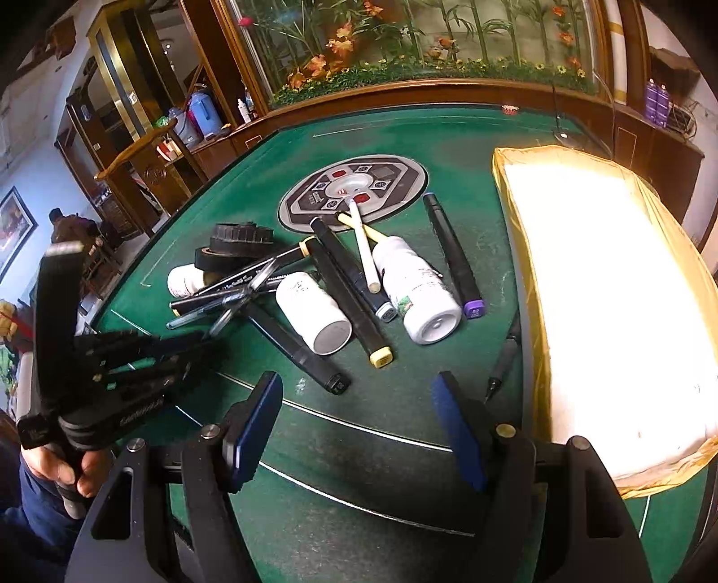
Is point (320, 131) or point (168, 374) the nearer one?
point (168, 374)

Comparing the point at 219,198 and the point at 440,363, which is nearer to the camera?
the point at 440,363

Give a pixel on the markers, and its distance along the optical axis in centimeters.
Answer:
[342,292], 19.9 centimeters

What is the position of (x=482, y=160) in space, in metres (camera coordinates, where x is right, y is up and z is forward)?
(0.166, 0.188, 0.306)

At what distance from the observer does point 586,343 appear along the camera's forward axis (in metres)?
0.13

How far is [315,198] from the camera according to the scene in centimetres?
32.9

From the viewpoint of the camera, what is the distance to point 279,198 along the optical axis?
363 millimetres

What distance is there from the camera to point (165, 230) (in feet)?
1.47

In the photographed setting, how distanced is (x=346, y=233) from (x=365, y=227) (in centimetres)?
2.4

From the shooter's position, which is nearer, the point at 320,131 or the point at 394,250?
the point at 394,250

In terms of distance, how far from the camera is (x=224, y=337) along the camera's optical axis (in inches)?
8.72

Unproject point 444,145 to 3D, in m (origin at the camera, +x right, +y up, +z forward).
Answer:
(0.131, 0.236, 0.355)

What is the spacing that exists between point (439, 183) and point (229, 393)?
30.0 cm

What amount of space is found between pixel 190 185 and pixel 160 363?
213.9cm

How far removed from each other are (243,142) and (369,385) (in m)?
1.66

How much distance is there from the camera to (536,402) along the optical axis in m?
0.10

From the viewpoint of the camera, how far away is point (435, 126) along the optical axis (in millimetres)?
419

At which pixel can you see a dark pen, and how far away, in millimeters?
(503, 359), 149 millimeters

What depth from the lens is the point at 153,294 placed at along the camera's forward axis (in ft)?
1.02

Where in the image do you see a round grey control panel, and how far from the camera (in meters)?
[355,189], 0.320 meters
